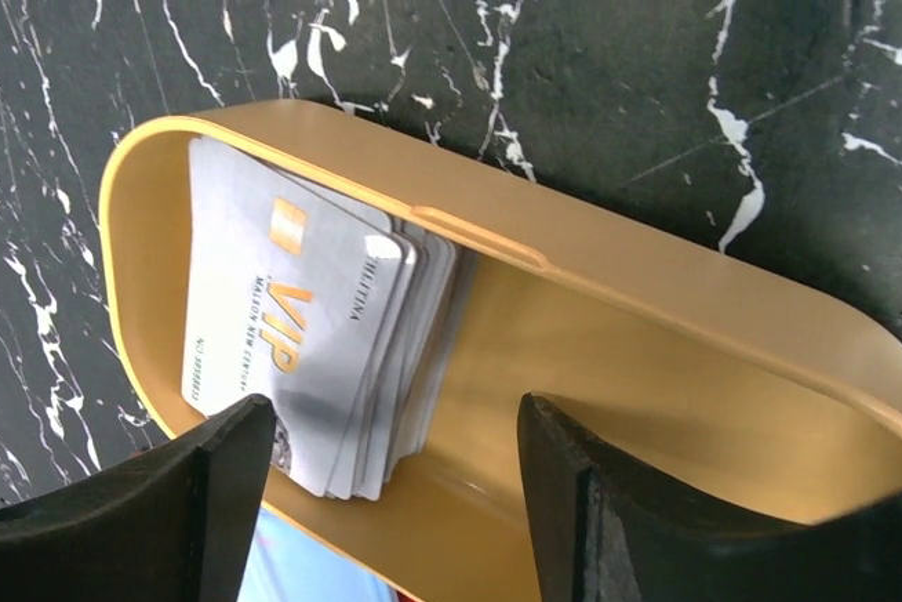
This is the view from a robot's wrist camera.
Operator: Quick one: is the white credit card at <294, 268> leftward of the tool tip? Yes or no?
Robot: Yes.
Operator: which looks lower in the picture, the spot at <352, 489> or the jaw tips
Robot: The spot at <352, 489>.
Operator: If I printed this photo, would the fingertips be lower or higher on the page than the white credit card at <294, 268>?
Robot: Lower.
